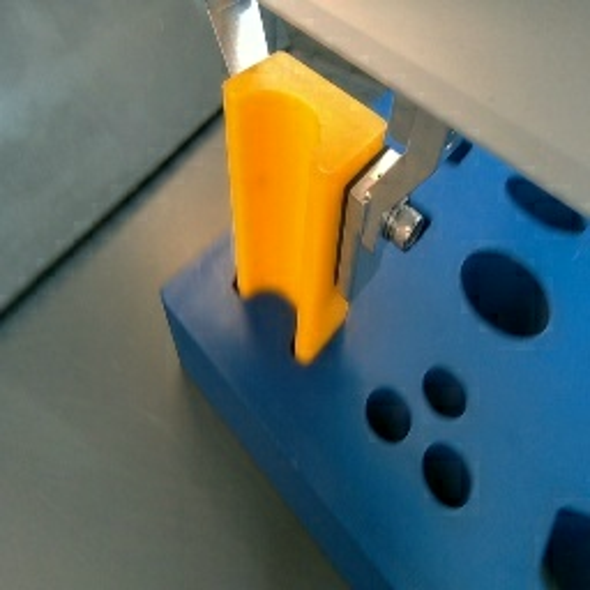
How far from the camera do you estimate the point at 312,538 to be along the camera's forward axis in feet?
0.534

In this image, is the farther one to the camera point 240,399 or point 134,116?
point 134,116

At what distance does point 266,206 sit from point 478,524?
0.116m

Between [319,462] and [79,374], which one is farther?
[79,374]

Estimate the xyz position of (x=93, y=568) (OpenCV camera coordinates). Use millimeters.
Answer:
(-87, 91, 158)

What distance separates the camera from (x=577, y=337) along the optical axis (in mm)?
162

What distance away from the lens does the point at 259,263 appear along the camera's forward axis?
0.531 feet

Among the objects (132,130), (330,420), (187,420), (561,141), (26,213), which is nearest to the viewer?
(561,141)

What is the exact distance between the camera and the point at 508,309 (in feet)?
0.650

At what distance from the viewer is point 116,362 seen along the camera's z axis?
0.208 meters

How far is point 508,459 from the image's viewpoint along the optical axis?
13.4cm

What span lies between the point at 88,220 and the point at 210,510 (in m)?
0.174

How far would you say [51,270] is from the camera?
23.9cm

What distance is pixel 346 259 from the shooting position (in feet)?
0.400

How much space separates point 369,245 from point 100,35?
0.268 m

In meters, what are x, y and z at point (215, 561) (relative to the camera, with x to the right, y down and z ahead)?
(-0.033, 0.090, 0.161)

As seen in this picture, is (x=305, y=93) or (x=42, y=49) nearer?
(x=305, y=93)

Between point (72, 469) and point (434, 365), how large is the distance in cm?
17.8

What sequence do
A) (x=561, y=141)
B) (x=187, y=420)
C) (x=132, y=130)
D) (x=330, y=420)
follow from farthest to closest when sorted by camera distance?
(x=132, y=130), (x=187, y=420), (x=330, y=420), (x=561, y=141)

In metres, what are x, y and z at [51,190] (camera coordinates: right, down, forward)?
(-0.158, -0.053, 0.238)

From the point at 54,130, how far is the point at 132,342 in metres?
0.129

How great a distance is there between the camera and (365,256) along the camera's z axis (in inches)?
4.83

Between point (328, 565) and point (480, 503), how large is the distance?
70 millimetres
